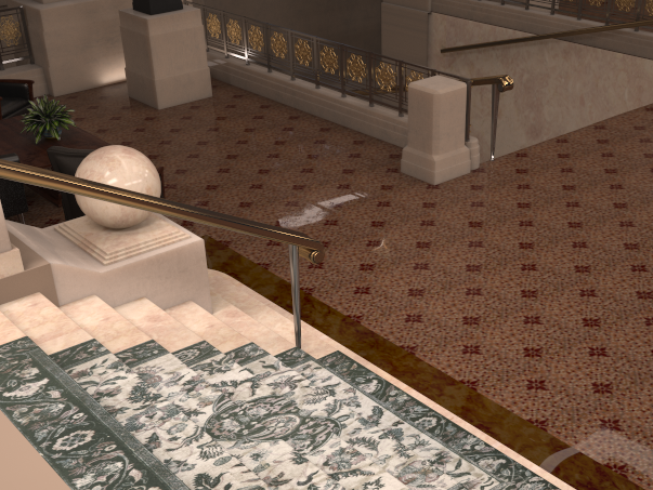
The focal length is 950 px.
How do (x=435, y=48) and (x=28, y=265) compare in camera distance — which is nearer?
(x=28, y=265)

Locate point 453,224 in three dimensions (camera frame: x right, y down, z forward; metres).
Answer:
(1.02, -0.16, 7.76)

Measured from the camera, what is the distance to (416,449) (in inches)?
181

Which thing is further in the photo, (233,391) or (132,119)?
(132,119)

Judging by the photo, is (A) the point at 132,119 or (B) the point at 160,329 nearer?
(B) the point at 160,329

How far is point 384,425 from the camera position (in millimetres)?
4798

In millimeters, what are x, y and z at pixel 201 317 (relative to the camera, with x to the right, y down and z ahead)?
(-732, 427, 5604)

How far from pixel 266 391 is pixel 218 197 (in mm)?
4055

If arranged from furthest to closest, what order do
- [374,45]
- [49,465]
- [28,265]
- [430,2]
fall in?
1. [374,45]
2. [430,2]
3. [28,265]
4. [49,465]

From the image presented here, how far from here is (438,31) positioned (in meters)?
14.7

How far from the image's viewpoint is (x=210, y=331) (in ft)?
17.9

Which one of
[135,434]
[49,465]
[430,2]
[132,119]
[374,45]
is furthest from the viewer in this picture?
[374,45]

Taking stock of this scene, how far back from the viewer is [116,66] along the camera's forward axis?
1183 centimetres

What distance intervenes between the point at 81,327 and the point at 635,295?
3.74m

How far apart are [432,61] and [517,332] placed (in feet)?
30.7

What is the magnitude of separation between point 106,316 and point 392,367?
5.86 ft

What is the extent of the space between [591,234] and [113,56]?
21.8ft

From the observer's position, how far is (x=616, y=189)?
827cm

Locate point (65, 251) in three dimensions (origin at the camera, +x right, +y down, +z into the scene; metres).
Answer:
(-1.50, 0.04, 5.55)

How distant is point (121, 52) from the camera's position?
38.8 ft

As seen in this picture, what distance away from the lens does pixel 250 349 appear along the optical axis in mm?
5244

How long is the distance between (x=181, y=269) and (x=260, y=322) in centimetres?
71

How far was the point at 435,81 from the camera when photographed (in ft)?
27.9
